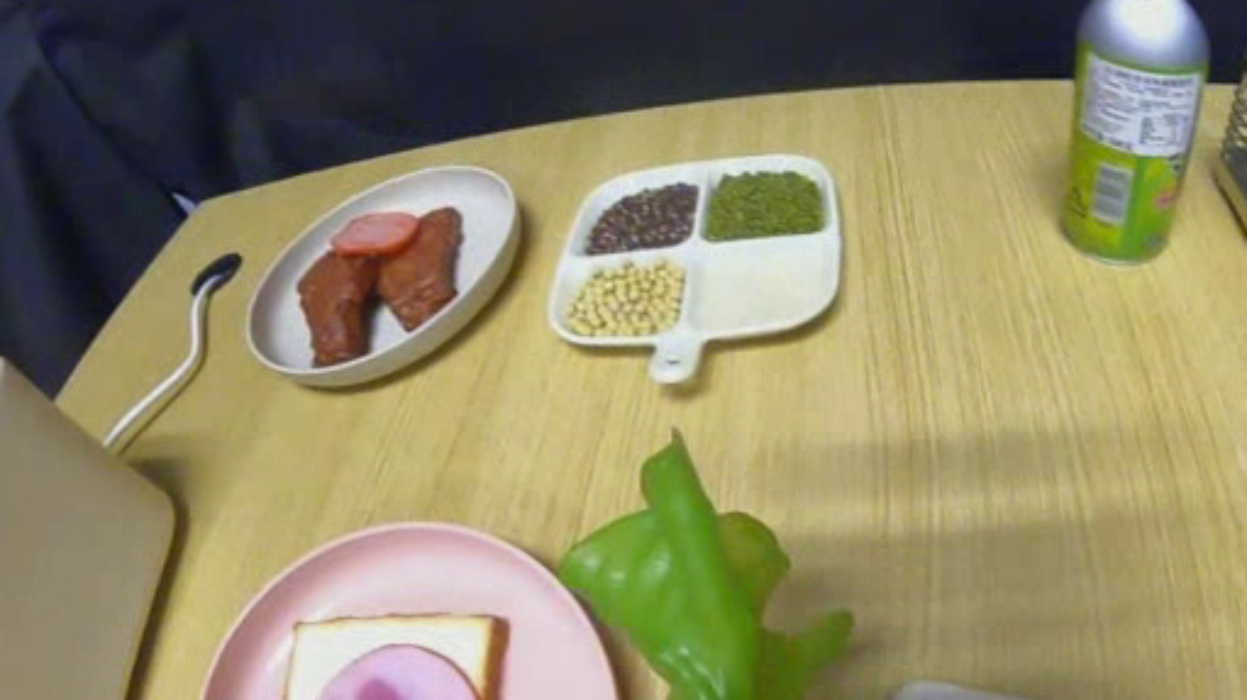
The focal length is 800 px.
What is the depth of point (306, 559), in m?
0.324
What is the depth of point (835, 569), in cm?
31.5
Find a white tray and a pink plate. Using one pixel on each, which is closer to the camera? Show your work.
White tray: pixel (757, 279), depth ≈ 41.6 cm
Pink plate: pixel (398, 571), depth ≈ 32.8 cm
Comparison: 32.8 < 41.6
Closer: pink plate
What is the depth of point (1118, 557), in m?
0.288
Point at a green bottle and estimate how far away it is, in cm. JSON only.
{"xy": [1135, 28], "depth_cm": 27.0}
